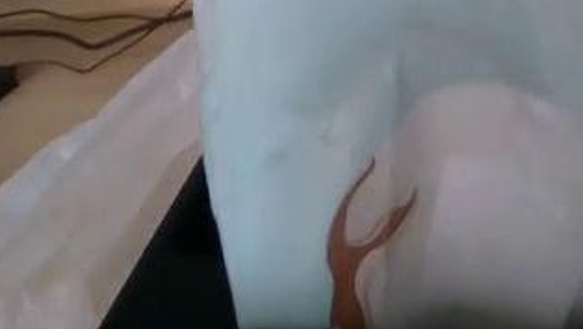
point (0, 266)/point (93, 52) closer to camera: point (0, 266)
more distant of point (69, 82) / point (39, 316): point (69, 82)
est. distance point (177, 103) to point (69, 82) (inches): 11.3
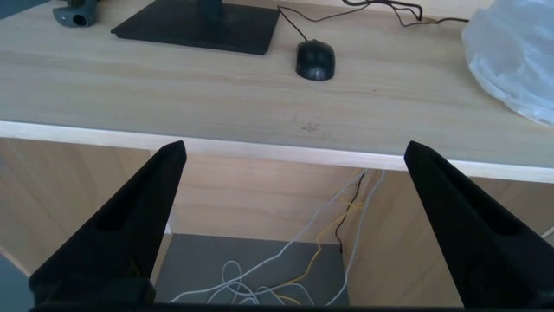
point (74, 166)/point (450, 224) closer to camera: point (450, 224)
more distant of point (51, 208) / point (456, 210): point (51, 208)
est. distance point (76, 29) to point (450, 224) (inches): 20.7
